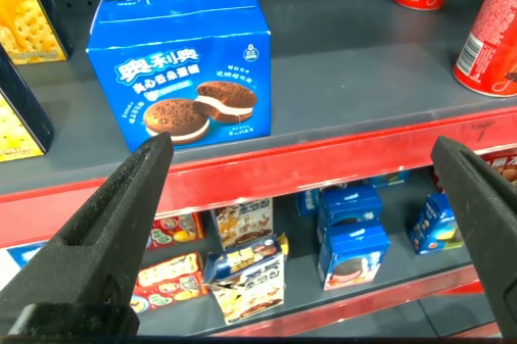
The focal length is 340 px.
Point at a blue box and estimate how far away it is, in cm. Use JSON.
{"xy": [179, 49], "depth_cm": 20.5}
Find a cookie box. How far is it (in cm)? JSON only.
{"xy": [356, 242], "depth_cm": 52.7}
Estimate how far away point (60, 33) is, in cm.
34.9
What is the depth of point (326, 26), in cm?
40.9
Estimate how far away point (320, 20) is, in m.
0.417
